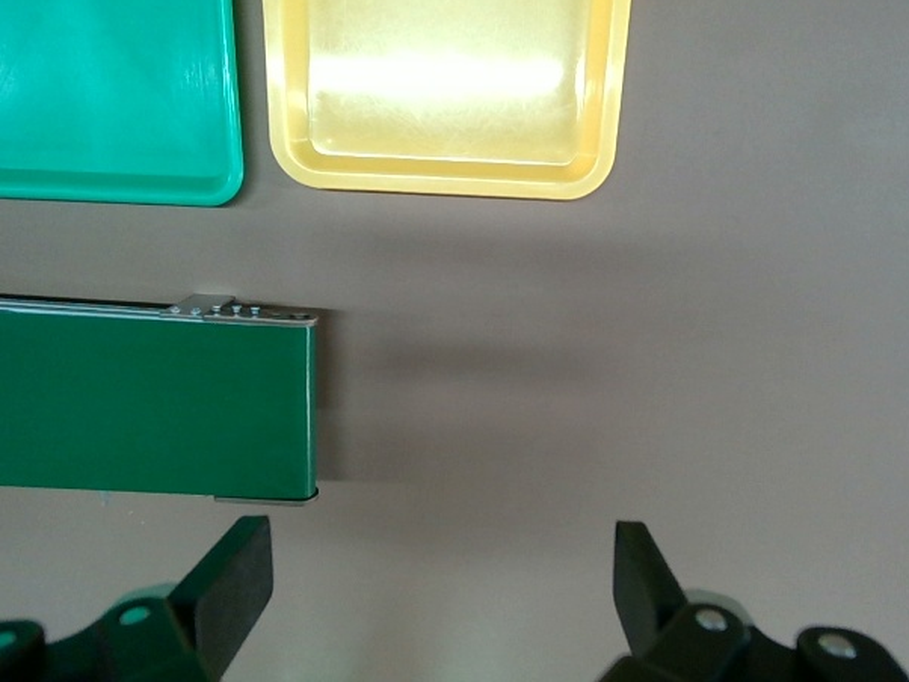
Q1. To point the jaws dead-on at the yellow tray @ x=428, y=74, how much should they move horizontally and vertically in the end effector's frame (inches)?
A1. Left 1.3 inches; up 8.6 inches

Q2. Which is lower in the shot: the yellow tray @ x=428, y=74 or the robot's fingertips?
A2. The robot's fingertips

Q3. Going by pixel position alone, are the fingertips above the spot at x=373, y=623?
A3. Yes

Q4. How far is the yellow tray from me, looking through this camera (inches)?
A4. 18.0 inches

